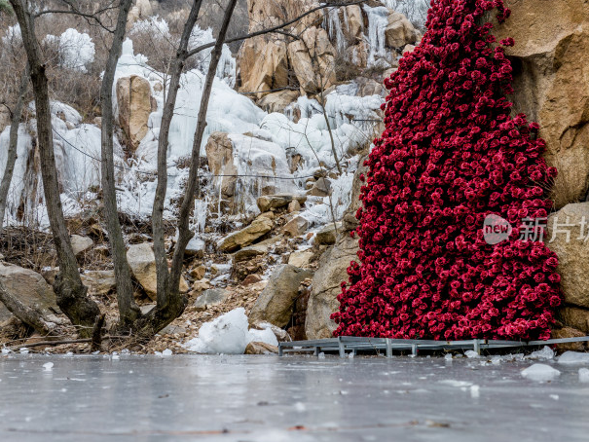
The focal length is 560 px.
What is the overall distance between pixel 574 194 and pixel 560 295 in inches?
30.4

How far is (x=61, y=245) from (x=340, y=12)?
52.0 ft

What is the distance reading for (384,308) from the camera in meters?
4.64

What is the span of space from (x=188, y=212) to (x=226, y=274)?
3470 millimetres

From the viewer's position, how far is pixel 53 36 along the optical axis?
16.7 m

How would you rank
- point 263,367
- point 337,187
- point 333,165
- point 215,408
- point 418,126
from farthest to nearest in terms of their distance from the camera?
point 333,165
point 337,187
point 418,126
point 263,367
point 215,408

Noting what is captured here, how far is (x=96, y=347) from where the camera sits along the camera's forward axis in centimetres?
521

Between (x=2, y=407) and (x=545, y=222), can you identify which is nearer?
(x=2, y=407)

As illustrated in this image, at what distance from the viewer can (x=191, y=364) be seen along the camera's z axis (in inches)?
127

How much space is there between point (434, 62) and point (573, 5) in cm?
110

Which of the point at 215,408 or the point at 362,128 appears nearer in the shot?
the point at 215,408

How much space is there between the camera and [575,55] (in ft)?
13.2

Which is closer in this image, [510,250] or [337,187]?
[510,250]

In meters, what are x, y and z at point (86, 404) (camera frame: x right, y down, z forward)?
(-0.51, 0.45, 1.38)

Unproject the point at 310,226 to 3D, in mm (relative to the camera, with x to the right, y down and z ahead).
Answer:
(273, 94, 9754)

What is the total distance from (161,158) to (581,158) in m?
3.71

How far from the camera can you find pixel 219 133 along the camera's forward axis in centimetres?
1293

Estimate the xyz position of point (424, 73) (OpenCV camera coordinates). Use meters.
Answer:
(1.11, -1.26, 4.77)

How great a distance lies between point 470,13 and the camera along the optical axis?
4.42 m

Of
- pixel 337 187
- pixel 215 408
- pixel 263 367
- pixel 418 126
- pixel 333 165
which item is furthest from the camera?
pixel 333 165

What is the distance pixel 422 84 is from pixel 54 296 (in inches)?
230

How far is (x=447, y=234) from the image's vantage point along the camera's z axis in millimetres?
4312

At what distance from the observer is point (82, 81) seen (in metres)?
16.8
